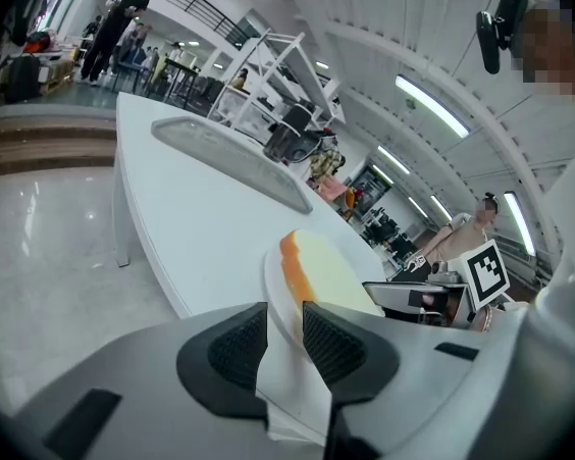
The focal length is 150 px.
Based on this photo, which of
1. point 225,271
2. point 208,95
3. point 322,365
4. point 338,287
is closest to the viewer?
point 322,365

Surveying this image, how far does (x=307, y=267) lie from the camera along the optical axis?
0.132 metres

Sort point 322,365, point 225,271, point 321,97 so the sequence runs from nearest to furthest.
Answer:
point 322,365, point 225,271, point 321,97

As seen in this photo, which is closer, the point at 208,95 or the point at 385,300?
the point at 385,300

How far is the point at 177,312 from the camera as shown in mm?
79

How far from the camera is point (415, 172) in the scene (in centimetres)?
365.6

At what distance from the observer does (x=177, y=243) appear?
0.104 metres

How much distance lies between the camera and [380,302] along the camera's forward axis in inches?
6.55

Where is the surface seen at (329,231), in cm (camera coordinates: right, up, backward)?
(10.3, -0.3, -36.6)

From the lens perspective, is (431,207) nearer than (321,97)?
No

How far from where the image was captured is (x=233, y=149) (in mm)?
350

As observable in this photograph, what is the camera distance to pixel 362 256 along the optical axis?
400 millimetres

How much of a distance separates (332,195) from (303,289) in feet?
7.880

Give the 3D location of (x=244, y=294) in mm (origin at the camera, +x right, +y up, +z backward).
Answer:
(-33, -49, -111)

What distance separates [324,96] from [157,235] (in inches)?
121.81

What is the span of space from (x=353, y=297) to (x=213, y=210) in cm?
17.0

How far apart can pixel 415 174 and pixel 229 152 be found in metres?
5.374

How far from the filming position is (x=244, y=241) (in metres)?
0.155

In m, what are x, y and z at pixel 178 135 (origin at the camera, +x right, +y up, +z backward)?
(-0.198, 0.172, -0.219)

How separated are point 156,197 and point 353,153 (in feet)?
16.750

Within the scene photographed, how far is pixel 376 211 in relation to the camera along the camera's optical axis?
4328 millimetres

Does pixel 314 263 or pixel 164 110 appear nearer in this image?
pixel 314 263

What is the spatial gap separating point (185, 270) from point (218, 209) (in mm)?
87
